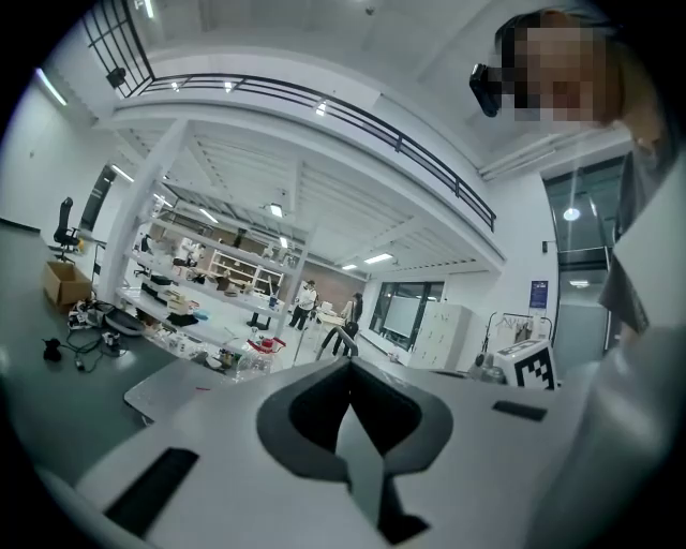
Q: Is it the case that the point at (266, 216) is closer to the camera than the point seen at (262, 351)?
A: no
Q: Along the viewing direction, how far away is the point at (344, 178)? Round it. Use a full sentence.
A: The z-distance from the camera to the point at (344, 178) is 6 ft.
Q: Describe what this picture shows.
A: A fisheye view past a gripper shows a bright room with cluttered shelves, a cardboard box on the floor, a few people in the background and a person with a blurred face at the upper right.
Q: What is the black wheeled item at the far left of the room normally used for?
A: Sitting on
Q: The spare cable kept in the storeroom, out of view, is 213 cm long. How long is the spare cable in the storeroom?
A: The spare cable is 213 cm long.
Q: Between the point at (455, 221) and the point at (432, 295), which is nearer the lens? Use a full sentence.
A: Between the point at (432, 295) and the point at (455, 221), the one that comes first in depth is the point at (455, 221).
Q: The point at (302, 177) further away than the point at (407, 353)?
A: no
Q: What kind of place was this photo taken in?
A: It was taken indoors, in a large white workshop or lab with an upper level.
